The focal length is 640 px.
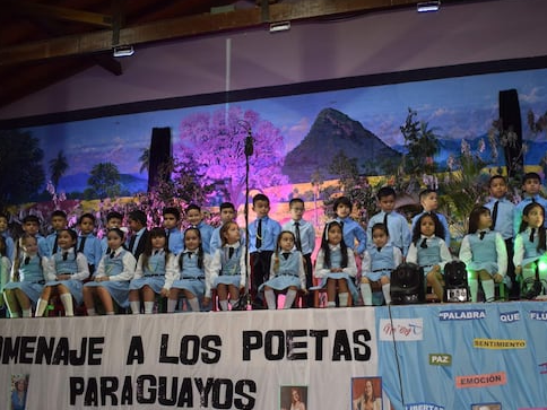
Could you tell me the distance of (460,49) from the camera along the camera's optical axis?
8954mm

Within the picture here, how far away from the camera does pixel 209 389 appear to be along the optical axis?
478cm

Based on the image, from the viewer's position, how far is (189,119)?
10.1m

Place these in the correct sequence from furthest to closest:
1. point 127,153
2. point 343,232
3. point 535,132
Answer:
1. point 127,153
2. point 535,132
3. point 343,232

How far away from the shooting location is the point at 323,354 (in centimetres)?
451

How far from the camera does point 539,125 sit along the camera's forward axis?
27.0ft

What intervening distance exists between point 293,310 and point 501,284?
221cm

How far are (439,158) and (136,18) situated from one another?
5.06 metres

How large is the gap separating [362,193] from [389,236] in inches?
99.4

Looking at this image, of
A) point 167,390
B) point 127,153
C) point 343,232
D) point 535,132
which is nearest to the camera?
point 167,390

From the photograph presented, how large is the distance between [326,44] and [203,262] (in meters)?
4.56

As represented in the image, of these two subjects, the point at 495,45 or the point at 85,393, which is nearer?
the point at 85,393

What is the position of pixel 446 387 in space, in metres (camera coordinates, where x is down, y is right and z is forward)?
(1.24, 1.17, 4.21)

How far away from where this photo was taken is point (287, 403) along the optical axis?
4506 millimetres

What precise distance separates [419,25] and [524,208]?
14.2ft

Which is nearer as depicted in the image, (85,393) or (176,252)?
(85,393)

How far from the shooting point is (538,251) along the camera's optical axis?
5.55 m

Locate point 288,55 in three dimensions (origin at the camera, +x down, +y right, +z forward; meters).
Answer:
(-2.26, 0.24, 9.85)

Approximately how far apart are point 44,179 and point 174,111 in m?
2.39

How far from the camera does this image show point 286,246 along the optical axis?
640cm

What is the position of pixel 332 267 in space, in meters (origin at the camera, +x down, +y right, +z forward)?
(0.61, 0.59, 6.28)

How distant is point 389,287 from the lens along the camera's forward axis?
19.1ft

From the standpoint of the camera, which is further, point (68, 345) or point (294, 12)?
point (294, 12)
